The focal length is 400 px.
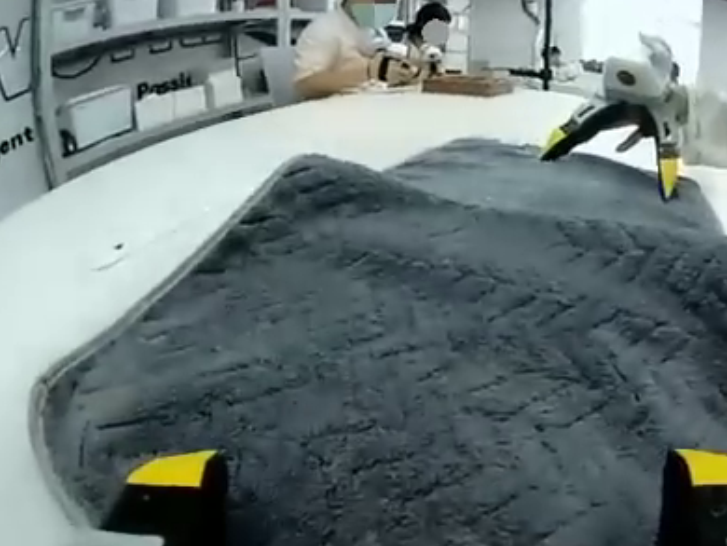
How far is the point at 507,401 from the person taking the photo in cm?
13.1

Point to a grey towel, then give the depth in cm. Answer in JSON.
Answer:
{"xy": [453, 341], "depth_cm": 16.2}

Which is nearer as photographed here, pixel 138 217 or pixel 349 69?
pixel 138 217

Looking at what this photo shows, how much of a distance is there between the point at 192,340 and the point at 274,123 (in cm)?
71.9

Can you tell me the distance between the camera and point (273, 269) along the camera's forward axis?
22.5 cm

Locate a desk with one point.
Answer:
(342, 122)

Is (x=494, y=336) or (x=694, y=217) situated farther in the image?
(x=694, y=217)

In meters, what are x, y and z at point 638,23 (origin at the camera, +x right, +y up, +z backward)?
(3.533, 3.562, -3.610)

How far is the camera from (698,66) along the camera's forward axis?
10.906 ft

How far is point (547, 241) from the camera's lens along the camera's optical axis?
0.710 feet

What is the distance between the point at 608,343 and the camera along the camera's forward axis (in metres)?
0.15

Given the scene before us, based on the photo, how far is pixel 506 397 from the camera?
13.3 cm

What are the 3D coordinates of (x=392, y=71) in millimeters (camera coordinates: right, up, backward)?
(79, 746, -1330)

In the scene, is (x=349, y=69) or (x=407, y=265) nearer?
(x=407, y=265)

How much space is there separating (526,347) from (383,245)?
4.41 inches

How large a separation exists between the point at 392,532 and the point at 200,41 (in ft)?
10.11

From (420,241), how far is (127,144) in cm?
209.6

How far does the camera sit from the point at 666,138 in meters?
0.31

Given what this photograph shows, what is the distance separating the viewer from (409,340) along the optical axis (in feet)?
0.54
